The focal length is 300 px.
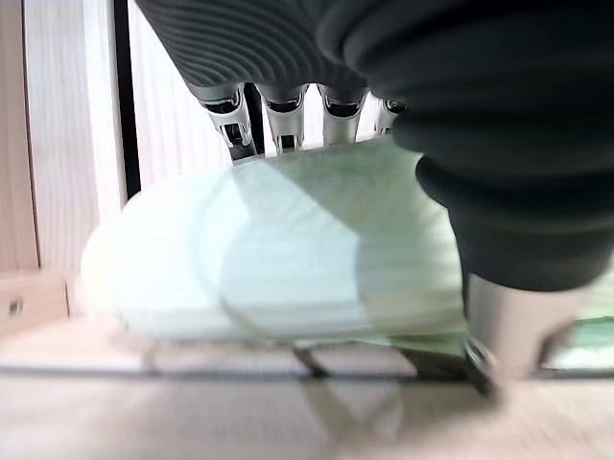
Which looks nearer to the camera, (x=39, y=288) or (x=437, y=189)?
(x=437, y=189)

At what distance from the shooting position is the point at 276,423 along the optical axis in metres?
0.082

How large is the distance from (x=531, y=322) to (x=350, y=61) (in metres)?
0.079

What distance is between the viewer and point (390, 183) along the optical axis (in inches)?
3.96

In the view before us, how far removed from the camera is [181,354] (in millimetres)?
126

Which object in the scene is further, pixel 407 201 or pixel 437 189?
pixel 407 201

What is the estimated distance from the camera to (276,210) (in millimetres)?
116

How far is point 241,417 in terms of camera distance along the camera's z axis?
0.278ft

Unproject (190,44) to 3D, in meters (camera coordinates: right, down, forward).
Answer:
(-0.031, -0.051, 0.076)

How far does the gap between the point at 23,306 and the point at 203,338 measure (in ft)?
0.275

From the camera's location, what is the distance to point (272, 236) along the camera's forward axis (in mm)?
125

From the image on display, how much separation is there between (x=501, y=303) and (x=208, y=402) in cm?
8.9

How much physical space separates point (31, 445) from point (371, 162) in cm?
12.3

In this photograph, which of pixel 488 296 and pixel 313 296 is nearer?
pixel 488 296

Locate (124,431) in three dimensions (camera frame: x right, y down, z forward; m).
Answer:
(-0.049, 0.048, 0.078)

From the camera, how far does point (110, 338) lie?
132 millimetres

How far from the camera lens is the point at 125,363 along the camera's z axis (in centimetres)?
12.2
